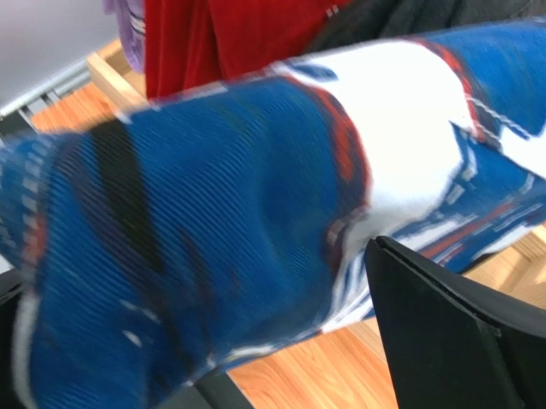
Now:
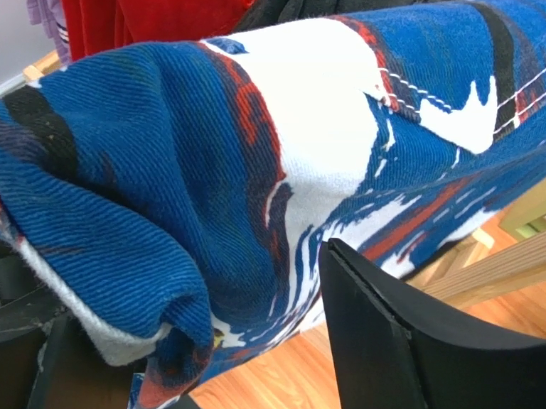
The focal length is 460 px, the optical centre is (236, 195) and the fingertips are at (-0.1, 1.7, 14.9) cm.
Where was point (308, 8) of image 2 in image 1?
[429, 5]
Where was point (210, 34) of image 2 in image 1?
[295, 31]
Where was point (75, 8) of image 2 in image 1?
out of view
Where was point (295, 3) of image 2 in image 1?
[415, 1]
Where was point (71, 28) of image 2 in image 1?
[151, 19]
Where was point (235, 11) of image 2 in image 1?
[321, 2]
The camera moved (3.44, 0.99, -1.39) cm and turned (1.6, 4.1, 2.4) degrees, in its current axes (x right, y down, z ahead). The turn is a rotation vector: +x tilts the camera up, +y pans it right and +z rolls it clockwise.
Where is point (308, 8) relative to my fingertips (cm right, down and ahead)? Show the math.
Match in image 1: (429, 5)
Lens distortion: small
Corrected for the turn = (429, 5) rotated by (-1.6, -4.1, -2.4) degrees = (382, 18)
Disparity in x = 382 − 308 = 74 px
Pixels from centre = 382 − 236 = 146 px
Depth = (focal length × move right − pixels from centre × move ahead) / disparity = (460 × 3.44 − 146 × (-1.39)) / 74 = (1582.4 − (-202.94)) / 74 = 1785.34 / 74 = 24.1 cm
Right of the camera = (x − centre x) × depth / focal length = (308 − 236) × 24.1 / 460 = 3.8 cm
Down from the camera = (y − centre y) × depth / focal length = (8 − 195) × 24.1 / 460 = -9.8 cm
Offset = (right, down, depth) − fingertips = (3.8, -9.8, 24.1) − (-0.1, 1.7, 14.9) = (3.9, -11.5, 9.2) cm
Between the fingers? no
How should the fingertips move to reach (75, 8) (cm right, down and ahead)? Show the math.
Match in image 1: out of view, so can't triangulate
Estimated depth ≈ 31.3 cm
Right of the camera ≈ -11.0 cm
Down from the camera ≈ -12.9 cm
Offset = (right, down, depth) − fingertips = (-11.0, -12.9, 31.3) − (-0.1, 1.7, 14.9) = (-10.9, -14.6, 16.4) cm
Between the fingers? no
